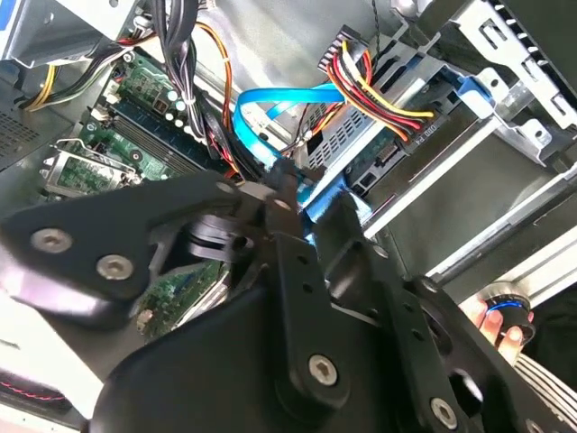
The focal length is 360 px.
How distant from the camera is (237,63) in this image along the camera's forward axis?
0.982 feet

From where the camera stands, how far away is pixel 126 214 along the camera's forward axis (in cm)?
8.1

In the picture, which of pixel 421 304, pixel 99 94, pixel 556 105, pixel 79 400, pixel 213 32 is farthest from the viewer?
pixel 99 94

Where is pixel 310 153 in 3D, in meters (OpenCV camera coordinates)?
(0.016, -0.041, 0.243)

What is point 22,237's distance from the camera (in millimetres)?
64

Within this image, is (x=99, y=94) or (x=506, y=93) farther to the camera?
(x=99, y=94)

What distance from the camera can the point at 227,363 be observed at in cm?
6.4

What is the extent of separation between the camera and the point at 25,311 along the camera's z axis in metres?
0.062

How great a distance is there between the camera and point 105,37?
0.678 feet

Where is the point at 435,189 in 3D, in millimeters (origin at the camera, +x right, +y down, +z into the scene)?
(114, -19, 276)

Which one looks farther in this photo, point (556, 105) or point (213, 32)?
point (213, 32)

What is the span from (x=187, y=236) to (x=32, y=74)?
0.984ft

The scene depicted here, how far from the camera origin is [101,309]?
6.3cm

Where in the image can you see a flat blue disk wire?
[281, 95]

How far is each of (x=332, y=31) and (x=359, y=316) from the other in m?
0.262

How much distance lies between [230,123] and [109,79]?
0.112 meters

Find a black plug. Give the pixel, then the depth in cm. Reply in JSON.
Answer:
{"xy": [416, 135], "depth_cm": 16.4}

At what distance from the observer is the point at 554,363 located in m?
0.651

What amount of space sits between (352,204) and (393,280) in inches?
1.96
